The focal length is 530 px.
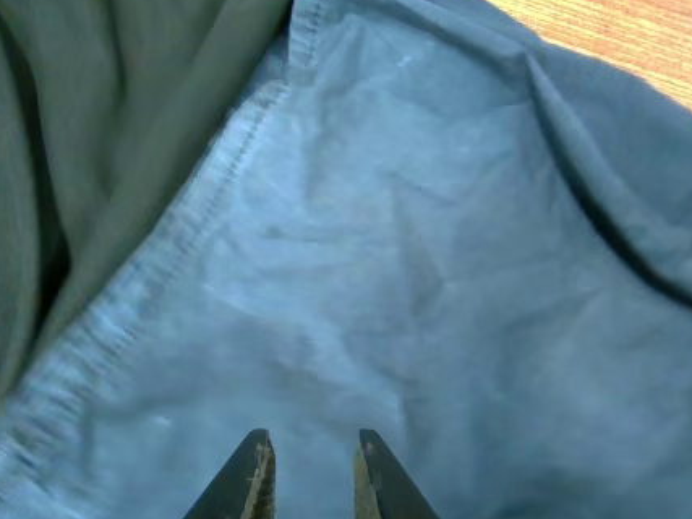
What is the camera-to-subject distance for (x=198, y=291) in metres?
0.206

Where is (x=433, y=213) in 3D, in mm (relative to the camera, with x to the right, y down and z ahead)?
(37, -20, 229)

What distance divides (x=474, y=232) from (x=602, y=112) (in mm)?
84

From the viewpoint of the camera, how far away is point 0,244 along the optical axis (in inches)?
7.58

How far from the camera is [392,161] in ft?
0.751

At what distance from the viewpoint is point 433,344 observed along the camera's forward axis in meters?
0.223

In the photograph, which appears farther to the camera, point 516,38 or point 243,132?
point 516,38

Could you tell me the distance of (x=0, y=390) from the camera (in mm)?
187

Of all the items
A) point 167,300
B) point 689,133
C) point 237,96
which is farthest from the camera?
point 689,133

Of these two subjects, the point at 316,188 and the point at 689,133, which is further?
the point at 689,133

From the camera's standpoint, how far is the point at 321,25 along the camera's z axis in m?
0.228

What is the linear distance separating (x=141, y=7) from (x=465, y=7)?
0.145 meters

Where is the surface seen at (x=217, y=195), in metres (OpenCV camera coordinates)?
(-0.052, -0.026, 0.212)

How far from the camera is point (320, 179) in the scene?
22.0 centimetres

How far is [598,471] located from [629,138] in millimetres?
148

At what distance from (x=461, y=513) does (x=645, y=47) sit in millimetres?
238

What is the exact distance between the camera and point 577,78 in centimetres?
24.3

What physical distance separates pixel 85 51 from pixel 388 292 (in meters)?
0.158

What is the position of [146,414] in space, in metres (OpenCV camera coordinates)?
(-0.075, 0.058, 0.194)

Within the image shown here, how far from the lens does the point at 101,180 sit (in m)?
0.206

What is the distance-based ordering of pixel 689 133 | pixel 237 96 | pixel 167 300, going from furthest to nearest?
pixel 689 133, pixel 237 96, pixel 167 300

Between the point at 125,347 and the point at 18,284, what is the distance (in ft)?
0.154

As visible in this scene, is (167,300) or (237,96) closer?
(167,300)
